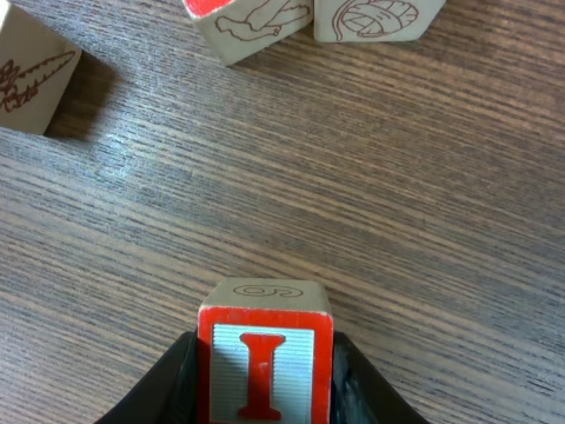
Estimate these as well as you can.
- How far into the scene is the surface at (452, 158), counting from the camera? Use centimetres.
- 10.8 cm
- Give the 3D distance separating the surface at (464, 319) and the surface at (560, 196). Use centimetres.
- 4.3 cm
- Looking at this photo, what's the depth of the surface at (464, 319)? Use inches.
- 4.3 in
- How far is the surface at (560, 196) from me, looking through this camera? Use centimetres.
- 10.7 cm
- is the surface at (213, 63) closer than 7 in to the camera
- Yes
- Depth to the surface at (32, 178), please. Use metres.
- 0.118 m
